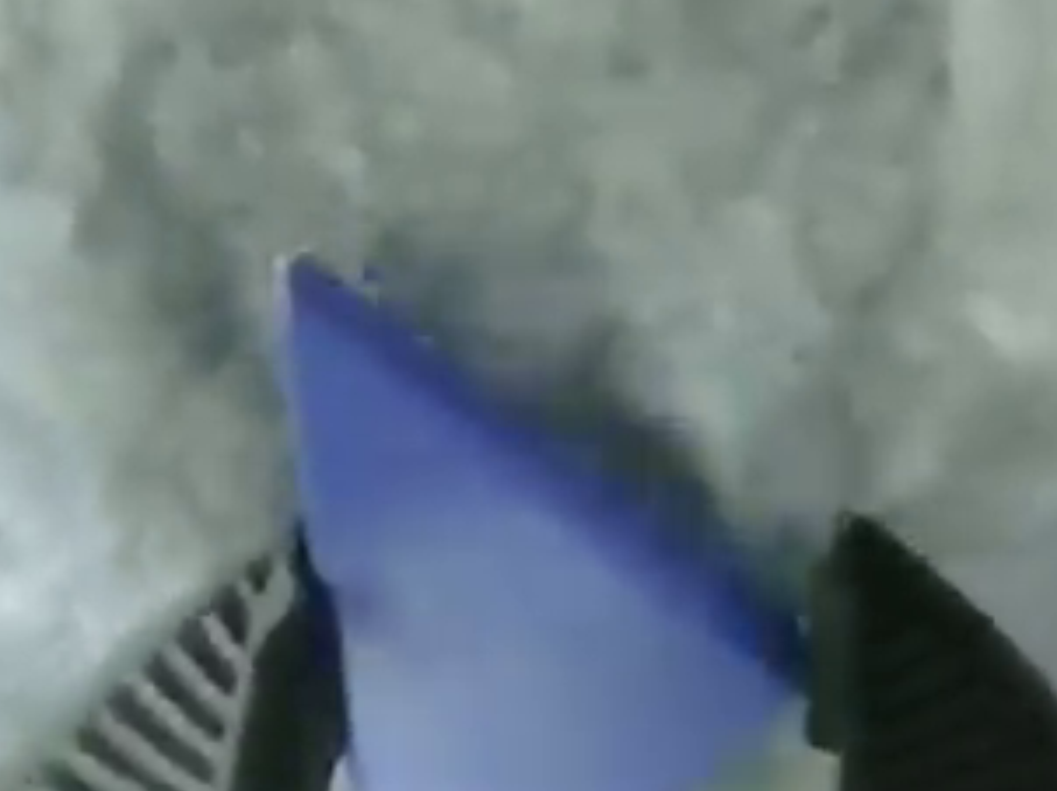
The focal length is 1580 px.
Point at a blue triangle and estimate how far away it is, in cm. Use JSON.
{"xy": [558, 670], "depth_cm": 11.5}
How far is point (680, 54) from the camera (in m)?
0.10
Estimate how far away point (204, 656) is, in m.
0.11
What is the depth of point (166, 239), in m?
0.10
